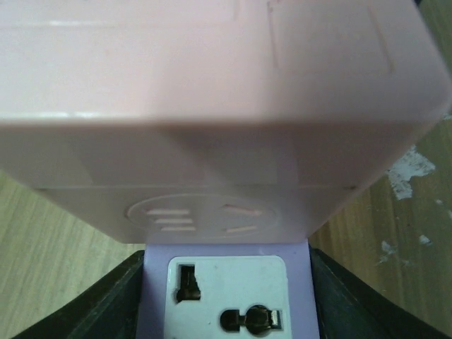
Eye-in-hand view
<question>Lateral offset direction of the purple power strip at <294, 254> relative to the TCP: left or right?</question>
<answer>right</answer>
